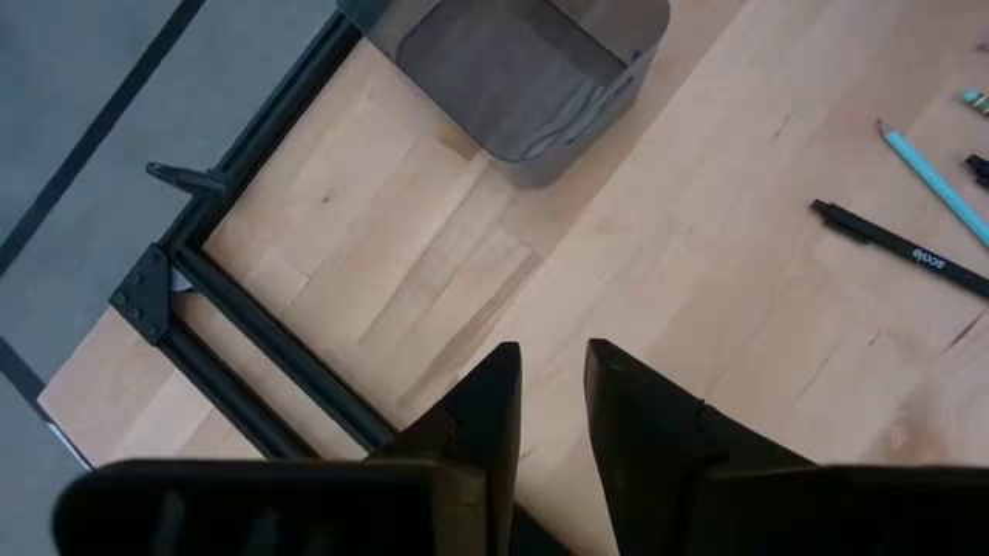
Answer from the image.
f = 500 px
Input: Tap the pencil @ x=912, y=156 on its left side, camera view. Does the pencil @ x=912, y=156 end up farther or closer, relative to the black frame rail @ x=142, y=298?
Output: farther
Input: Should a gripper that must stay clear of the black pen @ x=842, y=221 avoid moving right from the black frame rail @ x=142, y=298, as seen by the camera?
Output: yes
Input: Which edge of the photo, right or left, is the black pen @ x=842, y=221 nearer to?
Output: right
